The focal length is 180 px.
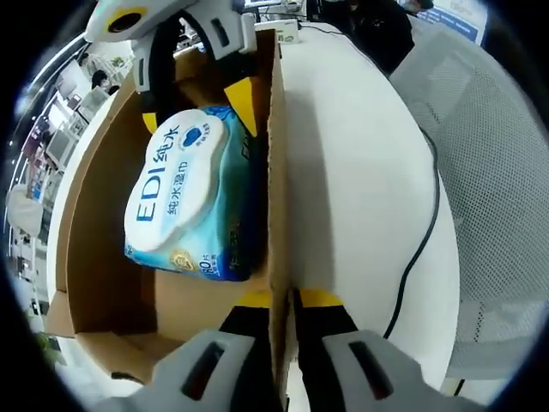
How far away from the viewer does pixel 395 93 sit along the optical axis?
0.622 feet

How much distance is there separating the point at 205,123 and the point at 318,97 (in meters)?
0.150

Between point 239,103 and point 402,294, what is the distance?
185 millimetres

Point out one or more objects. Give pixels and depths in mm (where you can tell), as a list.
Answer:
- open brown shoe box [94, 223]
- black cable [423, 243]
- white table [360, 172]: 148 mm

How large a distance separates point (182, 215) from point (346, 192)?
0.395ft

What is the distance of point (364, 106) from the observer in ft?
0.589

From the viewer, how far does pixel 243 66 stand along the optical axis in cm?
8.6

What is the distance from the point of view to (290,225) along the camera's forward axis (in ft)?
0.450

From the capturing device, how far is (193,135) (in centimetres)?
9.9

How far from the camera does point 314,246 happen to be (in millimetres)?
130

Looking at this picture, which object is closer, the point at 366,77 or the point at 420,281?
the point at 420,281

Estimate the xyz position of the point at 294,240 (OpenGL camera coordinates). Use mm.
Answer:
(7, -24, -133)

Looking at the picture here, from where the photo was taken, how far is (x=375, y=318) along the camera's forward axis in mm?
106

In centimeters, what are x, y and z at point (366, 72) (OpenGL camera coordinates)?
(13.4, 22.4, -21.2)

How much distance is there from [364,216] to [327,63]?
0.264 metres

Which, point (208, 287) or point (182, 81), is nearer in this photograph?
point (208, 287)

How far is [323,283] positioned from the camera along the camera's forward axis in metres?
0.120

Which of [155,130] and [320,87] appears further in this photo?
[320,87]
